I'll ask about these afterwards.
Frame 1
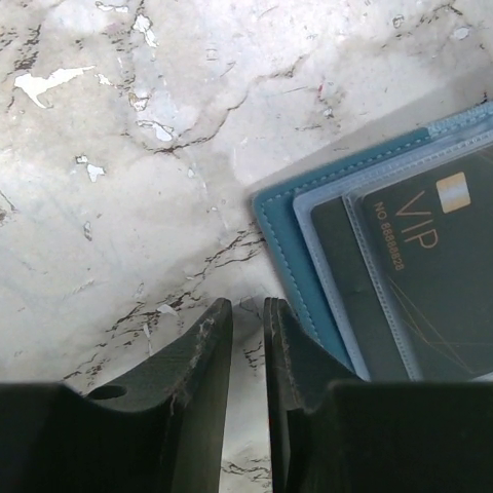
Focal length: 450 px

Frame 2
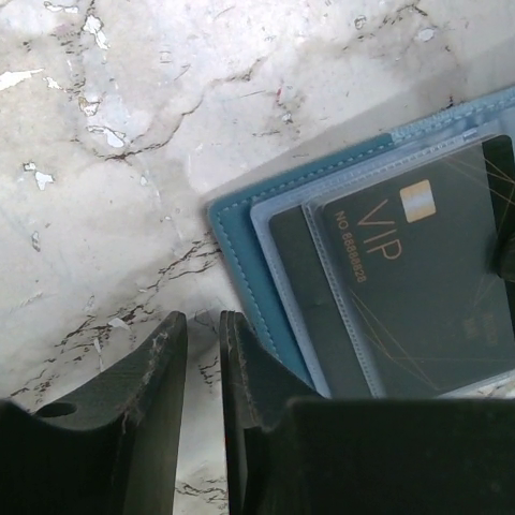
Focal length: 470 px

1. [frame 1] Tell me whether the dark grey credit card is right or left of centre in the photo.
right
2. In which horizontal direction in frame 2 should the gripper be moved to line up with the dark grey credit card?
right
